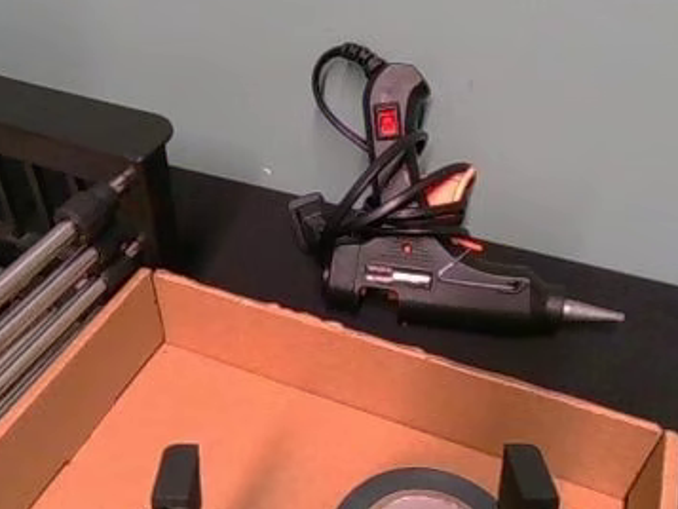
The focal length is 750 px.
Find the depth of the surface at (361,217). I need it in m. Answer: 0.312 m.
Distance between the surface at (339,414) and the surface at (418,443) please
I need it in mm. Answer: 32 mm.
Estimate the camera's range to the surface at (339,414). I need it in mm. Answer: 289 mm.
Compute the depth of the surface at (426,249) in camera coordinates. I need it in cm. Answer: 31.5 cm.
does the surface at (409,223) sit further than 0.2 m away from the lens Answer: Yes.
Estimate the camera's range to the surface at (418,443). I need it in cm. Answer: 28.0 cm.
